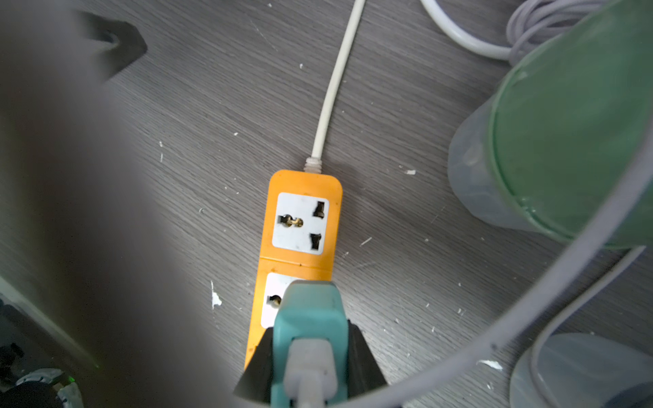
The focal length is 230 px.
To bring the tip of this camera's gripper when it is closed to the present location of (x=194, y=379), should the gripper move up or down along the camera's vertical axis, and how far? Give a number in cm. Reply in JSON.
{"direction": "down", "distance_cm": 7.9}

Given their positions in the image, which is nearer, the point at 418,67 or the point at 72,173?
the point at 418,67

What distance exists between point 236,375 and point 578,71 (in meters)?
0.240

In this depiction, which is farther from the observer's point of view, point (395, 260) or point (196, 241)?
point (196, 241)

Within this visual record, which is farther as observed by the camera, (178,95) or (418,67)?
(178,95)

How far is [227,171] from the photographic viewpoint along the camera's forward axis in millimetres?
183

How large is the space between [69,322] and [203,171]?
0.175 metres

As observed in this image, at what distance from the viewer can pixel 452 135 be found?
160 mm

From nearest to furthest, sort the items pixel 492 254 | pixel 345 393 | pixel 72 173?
pixel 345 393 < pixel 492 254 < pixel 72 173

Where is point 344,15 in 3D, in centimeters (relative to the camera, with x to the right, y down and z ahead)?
(2.3, -13.5, 17.3)

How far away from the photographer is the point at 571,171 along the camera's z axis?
77 millimetres

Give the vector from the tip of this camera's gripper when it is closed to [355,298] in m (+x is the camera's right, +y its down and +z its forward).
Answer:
(0.029, 0.012, 0.071)

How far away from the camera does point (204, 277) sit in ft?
0.600

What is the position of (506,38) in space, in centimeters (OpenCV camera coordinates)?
(13.0, -10.5, 15.4)

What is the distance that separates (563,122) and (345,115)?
0.118 metres

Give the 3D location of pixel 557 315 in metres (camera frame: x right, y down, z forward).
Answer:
(0.158, 0.066, 0.148)

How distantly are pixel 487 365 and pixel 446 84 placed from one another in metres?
0.181

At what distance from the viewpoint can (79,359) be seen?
198 millimetres

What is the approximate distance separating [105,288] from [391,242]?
0.788ft

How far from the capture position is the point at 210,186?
0.185 meters

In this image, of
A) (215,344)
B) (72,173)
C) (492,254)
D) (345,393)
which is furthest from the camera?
(72,173)

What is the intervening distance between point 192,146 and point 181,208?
4.9 centimetres

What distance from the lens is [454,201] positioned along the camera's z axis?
159 mm

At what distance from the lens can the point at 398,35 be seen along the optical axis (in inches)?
6.57

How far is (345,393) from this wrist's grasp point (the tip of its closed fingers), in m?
0.024

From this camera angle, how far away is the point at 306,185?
0.136 meters

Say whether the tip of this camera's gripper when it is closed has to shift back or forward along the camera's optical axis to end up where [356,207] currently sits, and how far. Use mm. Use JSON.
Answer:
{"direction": "forward", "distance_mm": 73}
